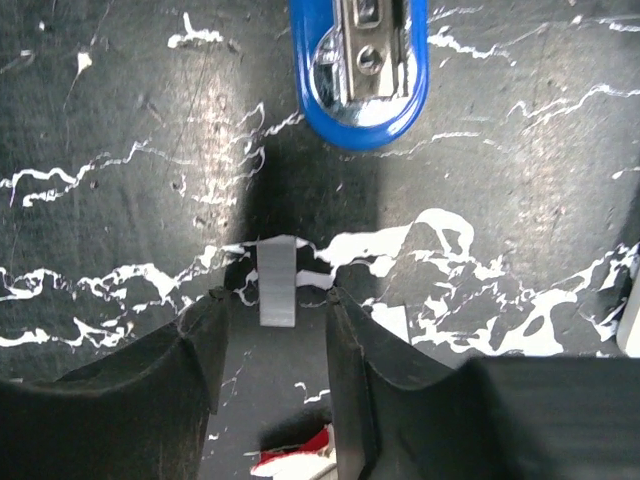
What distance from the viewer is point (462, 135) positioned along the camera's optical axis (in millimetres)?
133

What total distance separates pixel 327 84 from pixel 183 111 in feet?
0.149

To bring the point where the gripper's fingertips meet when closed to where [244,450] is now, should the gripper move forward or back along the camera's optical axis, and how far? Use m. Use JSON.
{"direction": "forward", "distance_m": 0.031}

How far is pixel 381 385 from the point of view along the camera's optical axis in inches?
2.48

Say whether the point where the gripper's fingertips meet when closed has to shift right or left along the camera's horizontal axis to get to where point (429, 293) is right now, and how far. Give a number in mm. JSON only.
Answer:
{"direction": "right", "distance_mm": 53}

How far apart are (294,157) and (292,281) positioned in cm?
4.3

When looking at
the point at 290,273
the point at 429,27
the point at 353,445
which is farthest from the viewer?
the point at 290,273

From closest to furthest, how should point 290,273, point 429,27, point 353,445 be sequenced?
point 353,445, point 429,27, point 290,273

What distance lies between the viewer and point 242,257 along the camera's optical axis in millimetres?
148

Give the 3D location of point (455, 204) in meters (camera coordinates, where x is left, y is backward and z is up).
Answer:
(-0.043, -0.140, 0.011)

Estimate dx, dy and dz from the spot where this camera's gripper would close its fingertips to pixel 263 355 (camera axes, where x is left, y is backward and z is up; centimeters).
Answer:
(0.6, -1.4, -2.4)

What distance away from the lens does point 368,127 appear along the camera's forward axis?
0.124 meters

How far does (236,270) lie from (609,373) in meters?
0.127

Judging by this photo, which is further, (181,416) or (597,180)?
(597,180)

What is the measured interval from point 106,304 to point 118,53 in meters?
0.087

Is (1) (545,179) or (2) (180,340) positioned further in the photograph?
(1) (545,179)

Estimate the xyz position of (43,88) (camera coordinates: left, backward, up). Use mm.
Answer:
(85, -129, 47)

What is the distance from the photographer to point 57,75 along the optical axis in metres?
0.127

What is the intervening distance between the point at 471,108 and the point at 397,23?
45mm

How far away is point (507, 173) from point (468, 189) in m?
0.012

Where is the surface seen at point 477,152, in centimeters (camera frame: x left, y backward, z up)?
(-4.8, -13.5, 2.7)

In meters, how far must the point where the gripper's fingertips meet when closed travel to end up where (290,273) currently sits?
0.009

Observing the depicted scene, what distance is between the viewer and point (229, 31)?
0.123 m

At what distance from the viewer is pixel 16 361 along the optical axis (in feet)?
0.542

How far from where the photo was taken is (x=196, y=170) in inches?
5.40

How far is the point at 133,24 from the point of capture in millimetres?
122

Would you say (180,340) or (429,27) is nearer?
(180,340)
